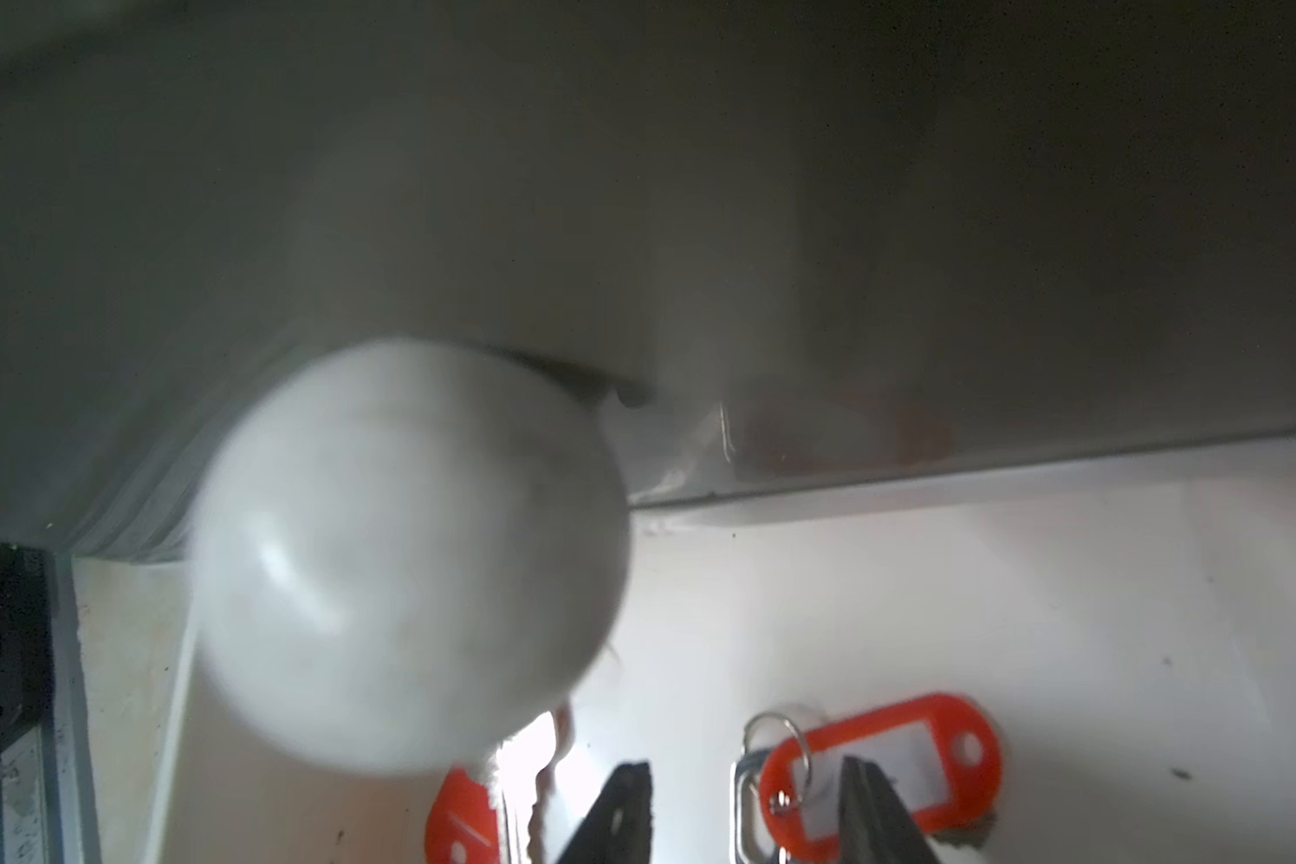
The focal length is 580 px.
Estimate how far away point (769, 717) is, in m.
0.130
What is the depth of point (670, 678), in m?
0.139
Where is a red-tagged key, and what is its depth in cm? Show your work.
Pixel: (929, 742)
Edges: (761, 810), (1000, 746)
Apparent size = sqrt((1000 - 761)**2 + (810 - 746)**2) = 247 px
Actual size ~ 5.1 cm
Depth = focal length * actual size / apparent size = 580 * 5.1 / 247 = 12.0 cm
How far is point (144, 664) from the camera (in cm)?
28.7
